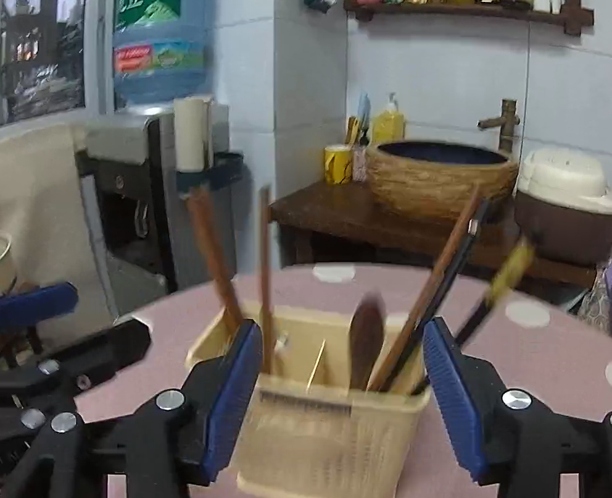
- Quick one: the spot at 551,108 or the spot at 346,0, which is farther out from the camera?
- It would be the spot at 346,0.
- From where this photo was taken, how far away is the spot at 562,8? In cm, please.
- Estimated at 69.5 cm.
- Quick one: depth of the spot at 318,164? In cm, please.
- The camera is 114.1 cm from the spot at 318,164.
- For the spot at 382,392 and the spot at 175,37, whose distance to the camera is larger?
- I think the spot at 175,37.
- What is the depth value of the spot at 263,83? In cm, please.
- 89.7 cm from the camera.
